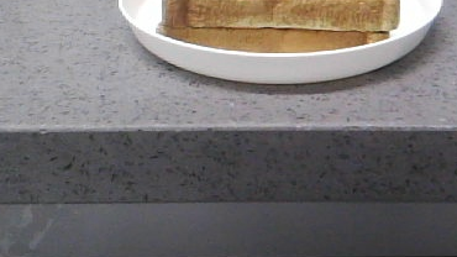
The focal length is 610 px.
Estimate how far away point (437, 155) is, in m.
0.264
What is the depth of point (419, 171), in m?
0.267
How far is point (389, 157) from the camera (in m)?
0.264
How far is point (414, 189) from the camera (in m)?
0.272
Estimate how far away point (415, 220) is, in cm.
30.4
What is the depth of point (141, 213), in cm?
30.0
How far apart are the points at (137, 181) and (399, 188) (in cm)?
11.6
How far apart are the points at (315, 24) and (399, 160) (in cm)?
7.6
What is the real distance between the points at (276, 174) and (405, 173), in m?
0.057
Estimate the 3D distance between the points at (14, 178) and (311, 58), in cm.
14.2
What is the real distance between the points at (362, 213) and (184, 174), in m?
0.094
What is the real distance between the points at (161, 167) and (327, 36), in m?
0.100
